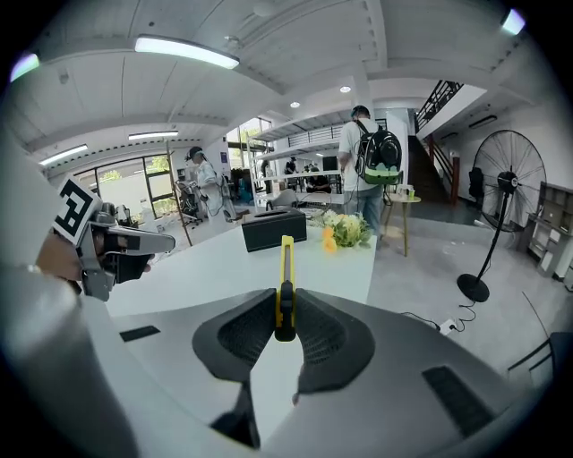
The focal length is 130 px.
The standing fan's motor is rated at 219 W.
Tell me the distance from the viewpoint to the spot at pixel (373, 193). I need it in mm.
1135
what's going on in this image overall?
A fisheye view over a white table shows gripper fingers around a yellow object, with people standing in a bright indoor workspace behind.
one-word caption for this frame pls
Workshop
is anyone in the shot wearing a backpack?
Yes, one person is
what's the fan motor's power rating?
The standing fan's motor is rated at 219 W.
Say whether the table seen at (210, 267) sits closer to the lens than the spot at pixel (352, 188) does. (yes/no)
yes
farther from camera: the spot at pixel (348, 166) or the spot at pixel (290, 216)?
spot at pixel (348, 166)
